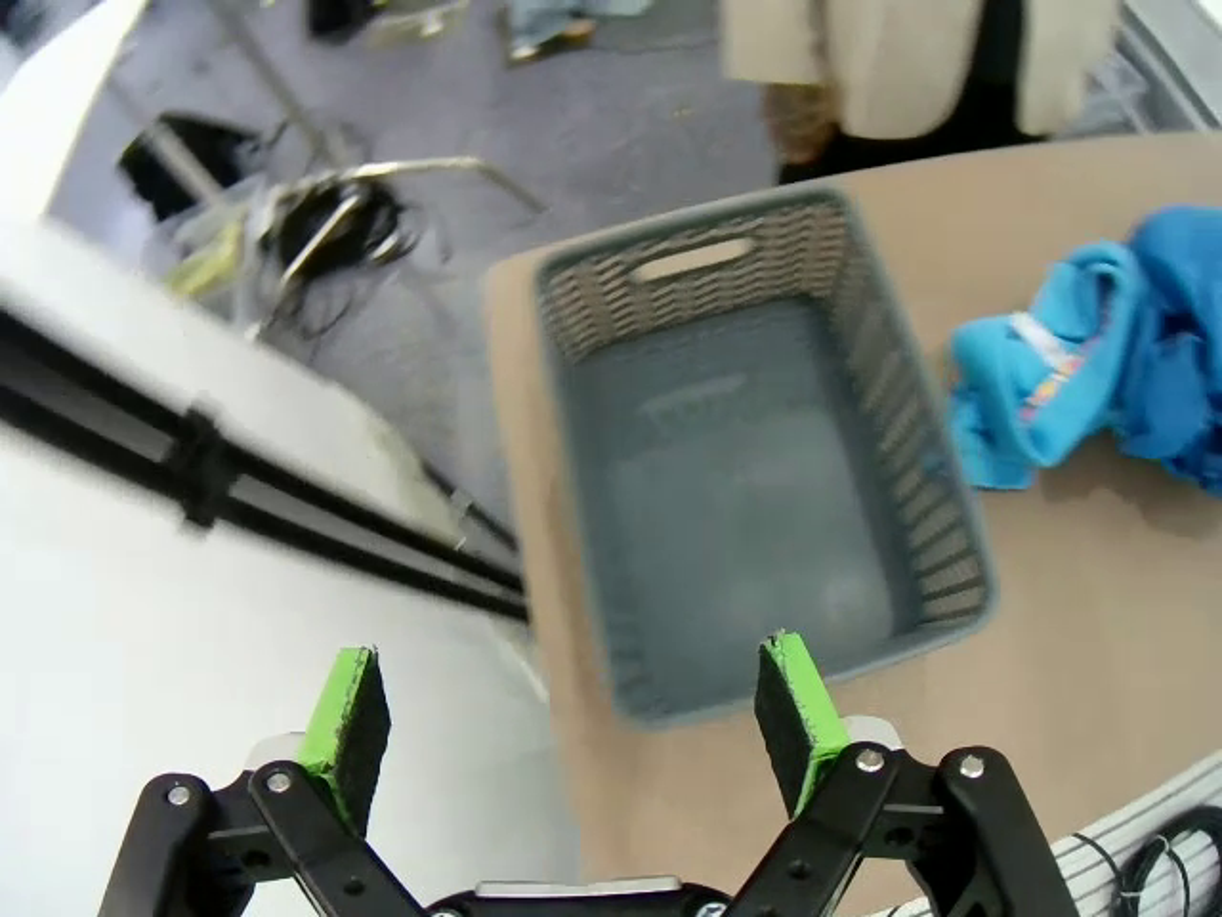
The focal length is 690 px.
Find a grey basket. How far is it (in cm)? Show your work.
Location: (766, 482)
Edges: (684, 211), (804, 637)
Apparent span = √((804 − 684)² + (637 − 211)²) = 443 px
Real span ≈ 30.5 cm
Depth = focal length × real span / apparent span = 690 × 30.5 / 443 = 47.5 cm
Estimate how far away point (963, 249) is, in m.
0.535
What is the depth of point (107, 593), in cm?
46.5
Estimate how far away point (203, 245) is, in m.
1.888
